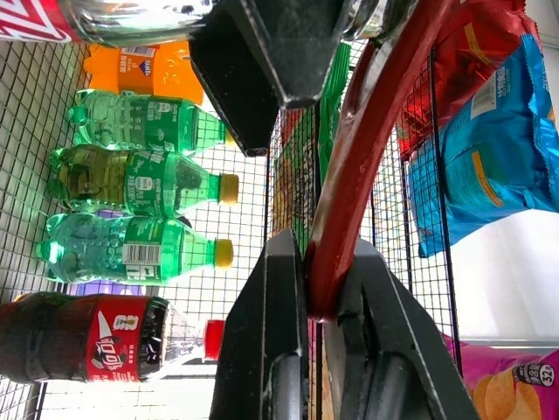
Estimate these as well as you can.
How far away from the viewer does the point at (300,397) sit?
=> 6.1 cm
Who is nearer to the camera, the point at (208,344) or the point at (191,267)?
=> the point at (208,344)
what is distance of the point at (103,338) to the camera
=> 21.9 cm
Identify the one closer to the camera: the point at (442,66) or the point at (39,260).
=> the point at (39,260)
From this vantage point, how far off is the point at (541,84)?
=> 25.1 cm
